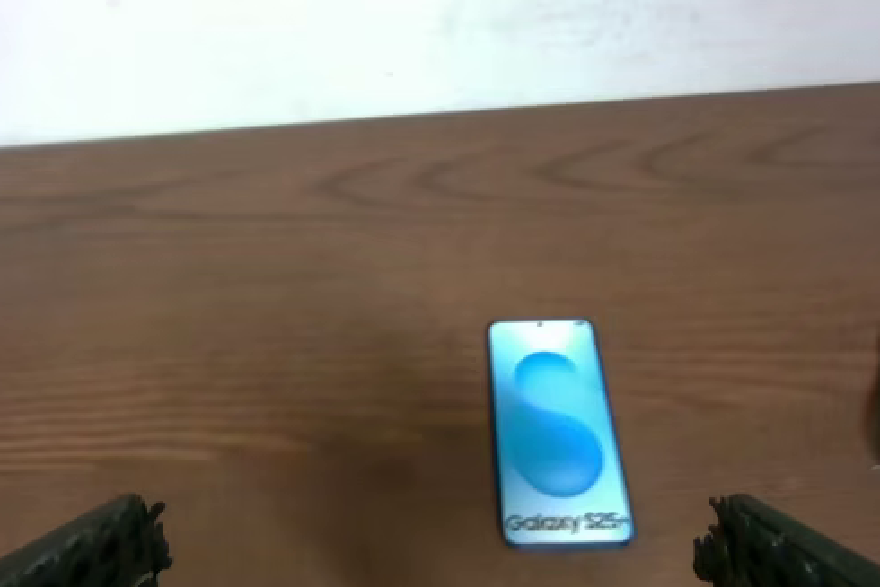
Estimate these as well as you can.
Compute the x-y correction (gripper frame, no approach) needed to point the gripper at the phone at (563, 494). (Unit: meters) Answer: Right: 0.080 meters, then down: 0.166 meters.
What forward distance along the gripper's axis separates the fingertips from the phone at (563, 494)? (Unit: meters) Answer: 0.191 meters.
